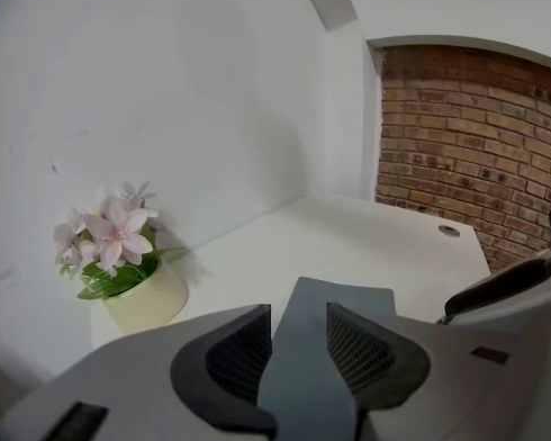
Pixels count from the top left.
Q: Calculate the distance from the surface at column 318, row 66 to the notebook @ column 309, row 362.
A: 89.9 centimetres
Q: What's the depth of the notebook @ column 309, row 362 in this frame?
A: 15.6 centimetres
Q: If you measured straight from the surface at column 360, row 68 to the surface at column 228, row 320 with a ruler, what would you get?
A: 87.2 centimetres
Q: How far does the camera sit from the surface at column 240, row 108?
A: 40.1 centimetres
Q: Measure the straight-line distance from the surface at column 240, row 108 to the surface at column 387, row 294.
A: 52.7 centimetres
